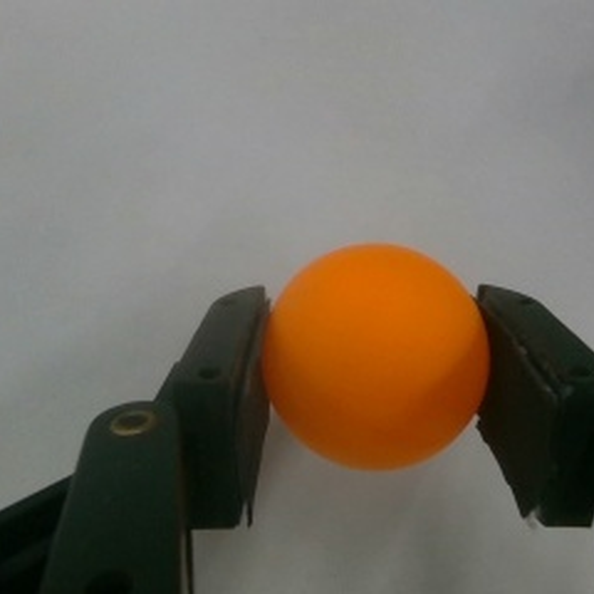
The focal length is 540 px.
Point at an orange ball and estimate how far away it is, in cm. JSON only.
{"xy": [374, 355], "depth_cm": 7.1}
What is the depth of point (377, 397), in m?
0.072
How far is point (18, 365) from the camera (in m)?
0.123
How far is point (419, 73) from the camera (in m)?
0.208
